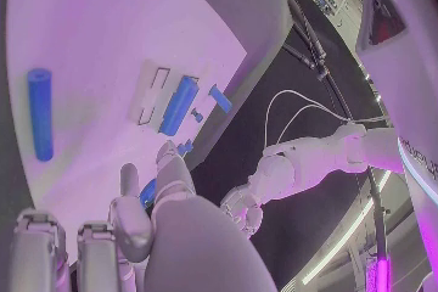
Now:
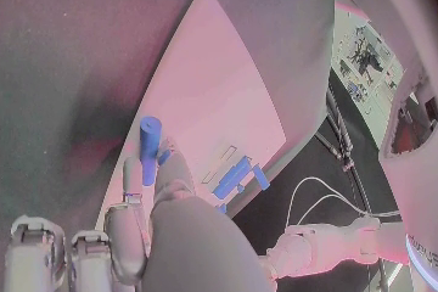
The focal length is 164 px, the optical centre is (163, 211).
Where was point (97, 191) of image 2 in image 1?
[17, 184]
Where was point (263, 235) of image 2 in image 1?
[242, 160]
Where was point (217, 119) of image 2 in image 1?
[127, 43]
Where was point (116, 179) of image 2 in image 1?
[28, 164]
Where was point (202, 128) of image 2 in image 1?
[109, 60]
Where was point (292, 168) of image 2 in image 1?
[262, 85]
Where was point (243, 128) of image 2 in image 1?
[176, 43]
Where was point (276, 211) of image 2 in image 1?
[252, 133]
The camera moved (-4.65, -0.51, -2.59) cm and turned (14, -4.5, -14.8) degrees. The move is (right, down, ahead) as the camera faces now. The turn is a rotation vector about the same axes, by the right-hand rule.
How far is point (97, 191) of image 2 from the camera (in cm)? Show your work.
Same point in image 1: (17, 184)
Lens distortion: too large to triangulate
Depth by eye ≈ 14.4 cm
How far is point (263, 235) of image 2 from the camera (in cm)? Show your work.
Same point in image 1: (242, 160)
Lens distortion: too large to triangulate
Depth by eye ≈ 72.7 cm
